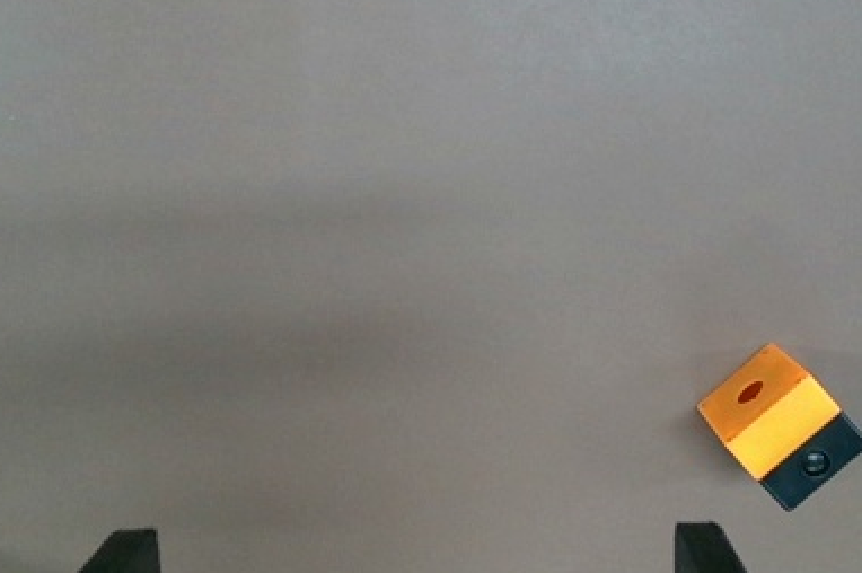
How far is the block near <779, 422> from where the picture was taken? Roughly is fine. 552 millimeters
open gripper how much for the block near <779, 422>? Roughly is fine. 89 millimeters
